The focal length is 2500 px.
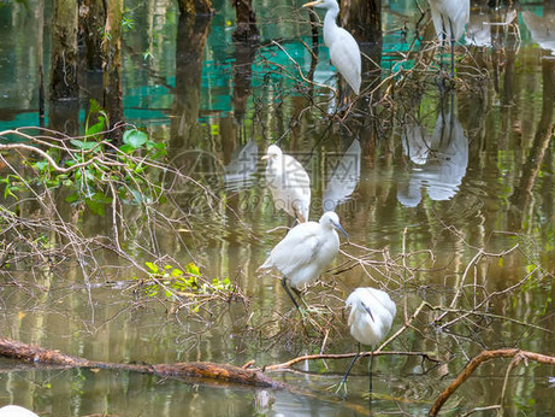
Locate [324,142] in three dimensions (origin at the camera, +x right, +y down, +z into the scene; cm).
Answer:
(34, -48, 1825)

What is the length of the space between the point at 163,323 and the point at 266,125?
749 centimetres

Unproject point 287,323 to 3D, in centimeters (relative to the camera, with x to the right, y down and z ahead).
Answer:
(4, 52, 1144)

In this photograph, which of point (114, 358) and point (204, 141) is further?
point (204, 141)

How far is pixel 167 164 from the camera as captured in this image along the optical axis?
16.7m

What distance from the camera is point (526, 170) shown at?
52.1 feet

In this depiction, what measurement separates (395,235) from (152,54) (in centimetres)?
1064

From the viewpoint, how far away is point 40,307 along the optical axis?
12.1m

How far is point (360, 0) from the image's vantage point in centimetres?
2317

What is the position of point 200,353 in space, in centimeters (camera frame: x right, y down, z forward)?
(-34, 64, 1101)

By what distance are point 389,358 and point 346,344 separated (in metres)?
0.46

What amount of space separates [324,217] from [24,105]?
31.0ft

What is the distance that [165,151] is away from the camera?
16.8 meters

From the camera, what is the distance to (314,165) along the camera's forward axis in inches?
672

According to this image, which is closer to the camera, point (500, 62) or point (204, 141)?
point (204, 141)

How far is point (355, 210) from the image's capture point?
14879 mm

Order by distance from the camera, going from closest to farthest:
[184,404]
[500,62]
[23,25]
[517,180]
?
[184,404] → [517,180] → [500,62] → [23,25]

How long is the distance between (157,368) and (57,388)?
1.50 ft

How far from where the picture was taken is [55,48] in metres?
19.7

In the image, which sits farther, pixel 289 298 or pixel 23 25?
pixel 23 25

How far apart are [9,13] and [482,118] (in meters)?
10.7

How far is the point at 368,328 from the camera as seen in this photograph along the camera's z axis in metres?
9.79

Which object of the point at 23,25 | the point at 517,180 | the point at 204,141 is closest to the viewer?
the point at 517,180
